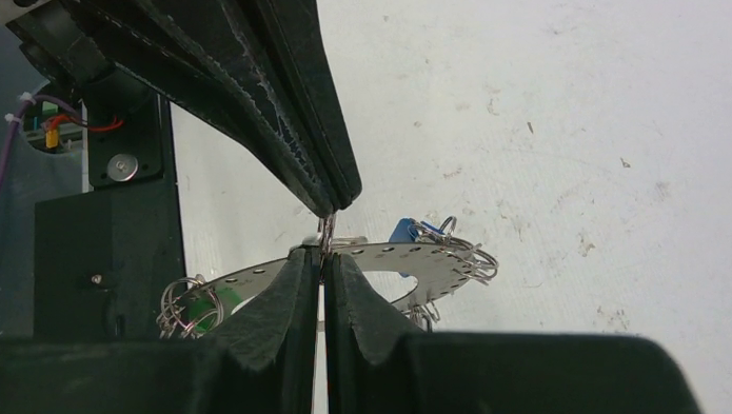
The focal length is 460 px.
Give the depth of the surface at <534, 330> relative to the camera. 38.9cm
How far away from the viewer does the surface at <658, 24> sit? 51.1cm
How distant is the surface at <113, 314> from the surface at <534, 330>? 35.4cm
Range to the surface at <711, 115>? 47.2cm
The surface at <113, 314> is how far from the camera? 37.1cm
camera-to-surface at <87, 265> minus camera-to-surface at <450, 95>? -8.5cm
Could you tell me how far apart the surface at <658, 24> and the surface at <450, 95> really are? 24.8cm
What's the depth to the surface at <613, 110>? 47.0cm
